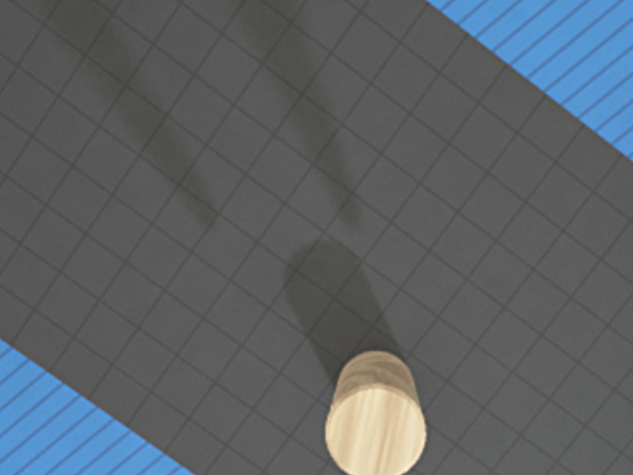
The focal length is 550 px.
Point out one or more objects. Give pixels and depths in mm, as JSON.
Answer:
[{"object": "cylinder", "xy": [375, 418], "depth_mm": 173}]

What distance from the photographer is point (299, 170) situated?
0.780 feet

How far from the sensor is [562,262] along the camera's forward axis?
224 mm

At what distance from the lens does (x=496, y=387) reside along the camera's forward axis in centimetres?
22.6

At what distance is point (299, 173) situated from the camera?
23.8 cm

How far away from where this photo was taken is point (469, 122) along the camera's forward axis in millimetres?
230

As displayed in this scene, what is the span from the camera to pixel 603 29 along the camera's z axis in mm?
225

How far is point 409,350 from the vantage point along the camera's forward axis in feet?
0.757
